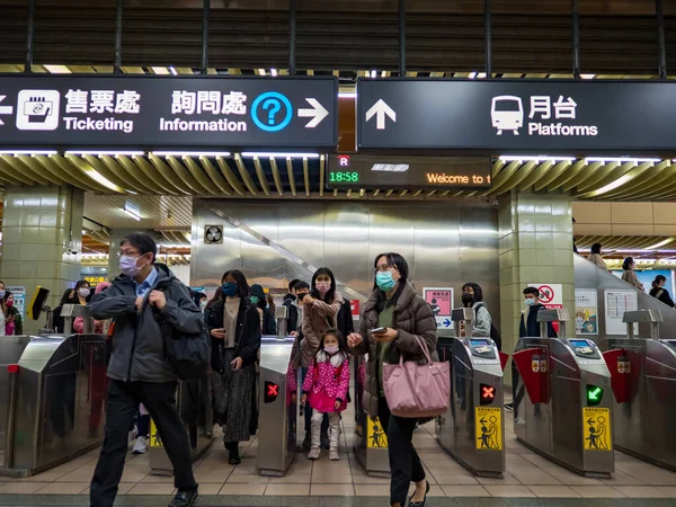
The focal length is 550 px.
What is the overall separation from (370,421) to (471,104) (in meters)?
2.53

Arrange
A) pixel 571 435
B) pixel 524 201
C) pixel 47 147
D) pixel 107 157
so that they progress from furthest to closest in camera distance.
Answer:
pixel 524 201 > pixel 107 157 > pixel 571 435 > pixel 47 147

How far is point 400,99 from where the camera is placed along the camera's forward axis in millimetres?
3846

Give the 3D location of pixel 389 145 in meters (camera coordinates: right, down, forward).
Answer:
(0.35, -0.74, 3.79)

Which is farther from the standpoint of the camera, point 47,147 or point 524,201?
point 524,201

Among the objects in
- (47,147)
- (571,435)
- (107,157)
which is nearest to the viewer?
(47,147)

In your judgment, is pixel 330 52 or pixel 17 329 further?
pixel 17 329

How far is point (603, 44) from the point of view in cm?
475

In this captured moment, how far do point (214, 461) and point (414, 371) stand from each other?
256 centimetres

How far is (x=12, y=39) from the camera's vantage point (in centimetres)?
465

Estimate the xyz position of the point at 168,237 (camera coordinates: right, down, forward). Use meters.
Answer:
(-4.86, -0.47, 15.68)

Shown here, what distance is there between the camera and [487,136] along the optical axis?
3797mm

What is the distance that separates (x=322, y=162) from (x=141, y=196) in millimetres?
4166

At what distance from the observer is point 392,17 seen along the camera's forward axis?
4699 millimetres

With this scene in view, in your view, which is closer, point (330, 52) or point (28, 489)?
point (28, 489)

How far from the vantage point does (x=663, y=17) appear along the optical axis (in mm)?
4473

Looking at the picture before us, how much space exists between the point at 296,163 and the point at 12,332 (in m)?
4.61

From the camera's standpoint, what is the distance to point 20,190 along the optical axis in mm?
9133

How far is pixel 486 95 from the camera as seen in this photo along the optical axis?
386 cm

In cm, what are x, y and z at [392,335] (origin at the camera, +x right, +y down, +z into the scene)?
(29, 43, 289)

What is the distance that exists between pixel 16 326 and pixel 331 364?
5.28 metres

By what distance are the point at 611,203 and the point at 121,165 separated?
32.2 ft

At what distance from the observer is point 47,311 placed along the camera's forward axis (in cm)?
546
